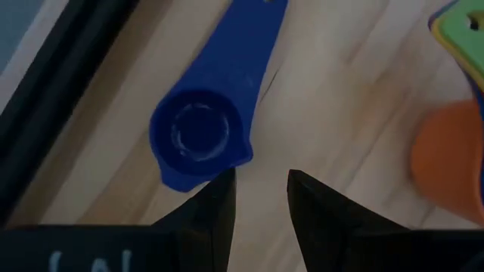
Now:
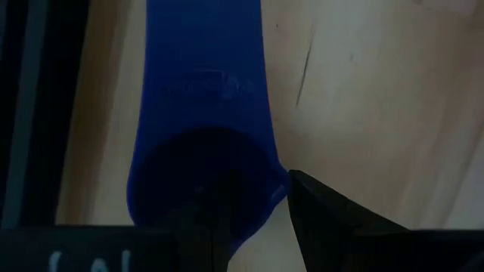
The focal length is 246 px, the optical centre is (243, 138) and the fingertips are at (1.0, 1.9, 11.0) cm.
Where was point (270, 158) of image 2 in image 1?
[244, 133]
